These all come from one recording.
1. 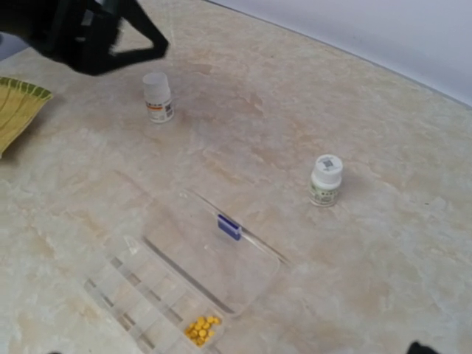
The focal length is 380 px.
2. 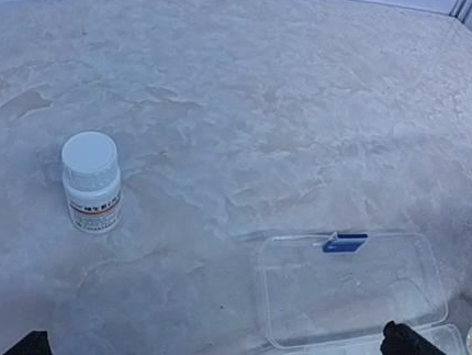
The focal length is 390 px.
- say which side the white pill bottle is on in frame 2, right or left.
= left
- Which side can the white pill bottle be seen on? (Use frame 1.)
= right
